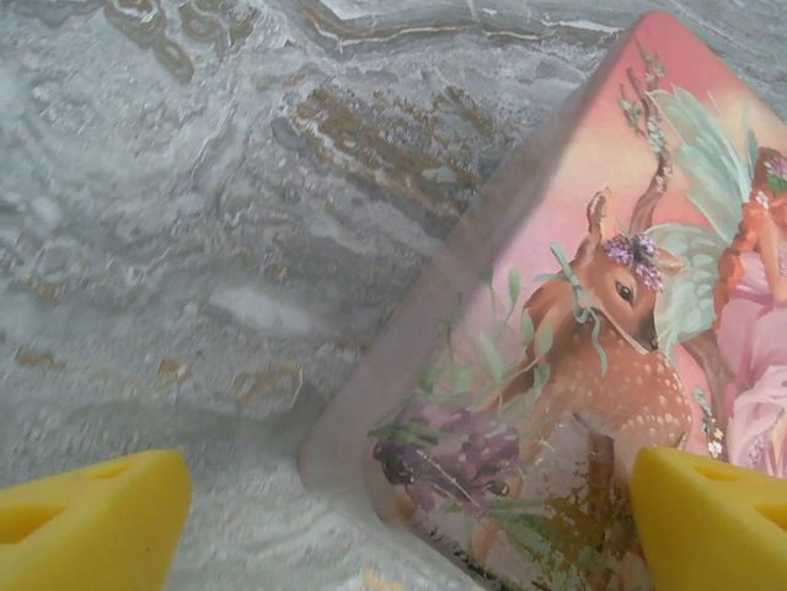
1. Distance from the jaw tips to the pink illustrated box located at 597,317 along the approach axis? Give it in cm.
2.4 cm.
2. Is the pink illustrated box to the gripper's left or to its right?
Right.
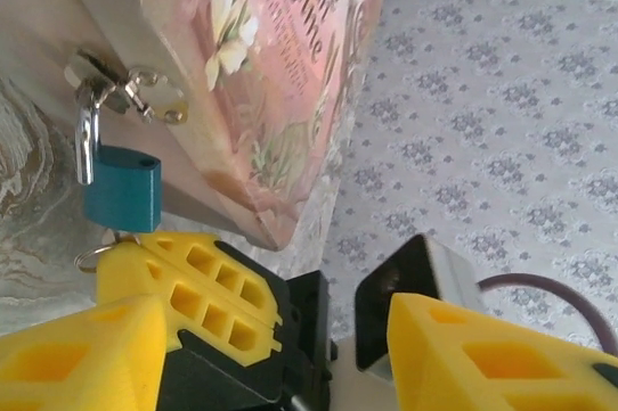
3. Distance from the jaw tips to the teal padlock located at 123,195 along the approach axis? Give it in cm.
4.7 cm.
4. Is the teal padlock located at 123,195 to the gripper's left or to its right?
Left.
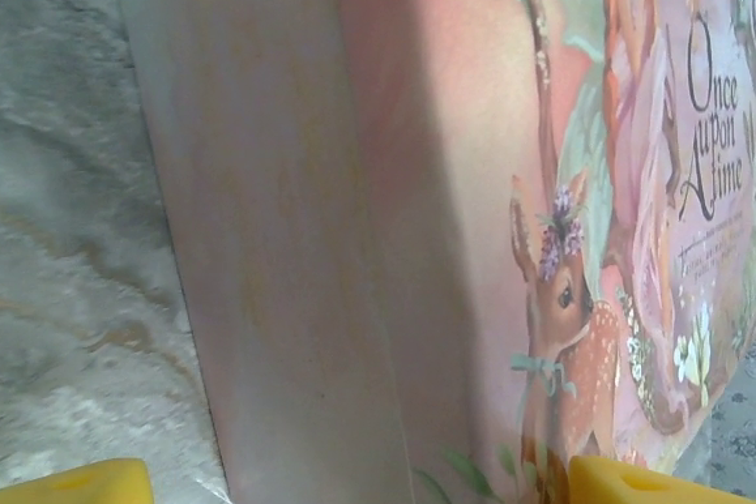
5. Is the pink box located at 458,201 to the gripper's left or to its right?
Right.
